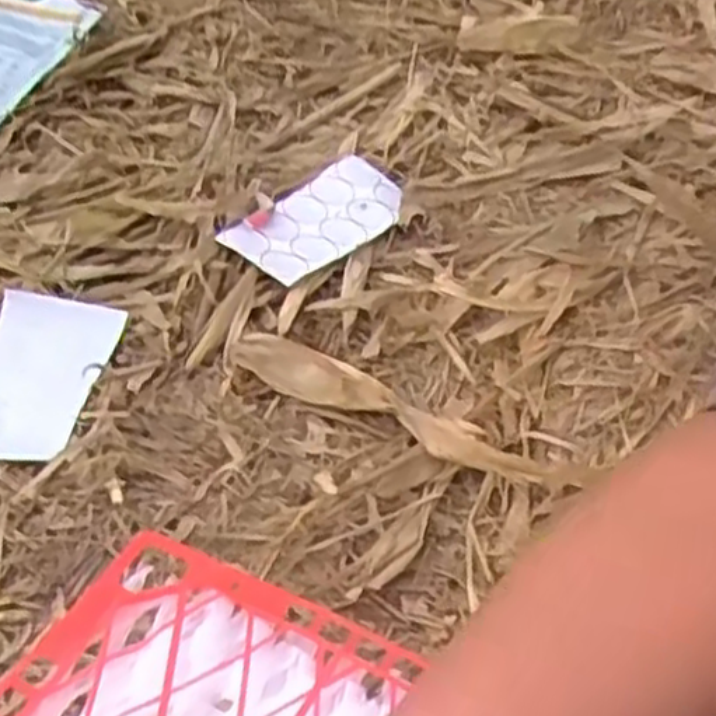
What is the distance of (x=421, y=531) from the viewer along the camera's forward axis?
0.777 m

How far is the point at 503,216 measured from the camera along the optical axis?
39.47 inches

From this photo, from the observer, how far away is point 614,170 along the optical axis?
3.368 ft

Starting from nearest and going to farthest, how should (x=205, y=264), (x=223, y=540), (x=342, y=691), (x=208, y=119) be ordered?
(x=342, y=691), (x=223, y=540), (x=205, y=264), (x=208, y=119)

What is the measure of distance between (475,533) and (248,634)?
0.301 metres

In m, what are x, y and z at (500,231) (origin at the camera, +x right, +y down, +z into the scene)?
(0.137, -0.121, 0.972)

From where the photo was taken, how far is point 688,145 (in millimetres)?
1092

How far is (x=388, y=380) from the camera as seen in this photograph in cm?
91.1

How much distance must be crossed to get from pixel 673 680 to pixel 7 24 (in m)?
1.113

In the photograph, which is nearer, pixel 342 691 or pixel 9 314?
pixel 342 691

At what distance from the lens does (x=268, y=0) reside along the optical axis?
126.5 cm

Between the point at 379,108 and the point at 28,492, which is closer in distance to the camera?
the point at 28,492

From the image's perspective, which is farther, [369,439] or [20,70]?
[20,70]

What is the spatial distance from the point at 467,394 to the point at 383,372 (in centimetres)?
8.2

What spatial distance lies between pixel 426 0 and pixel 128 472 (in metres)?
0.744

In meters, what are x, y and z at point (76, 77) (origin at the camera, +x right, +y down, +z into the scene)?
(-0.321, -0.320, 1.151)

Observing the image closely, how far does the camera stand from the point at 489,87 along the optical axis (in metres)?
1.151

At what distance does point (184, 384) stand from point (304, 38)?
540mm

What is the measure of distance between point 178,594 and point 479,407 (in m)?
0.371

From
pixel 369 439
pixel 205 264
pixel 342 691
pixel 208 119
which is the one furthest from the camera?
pixel 208 119

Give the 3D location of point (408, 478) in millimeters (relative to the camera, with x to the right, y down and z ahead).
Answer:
(40, 96, 805)

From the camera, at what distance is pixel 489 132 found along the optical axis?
1095 mm

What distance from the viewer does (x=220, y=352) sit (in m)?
0.916
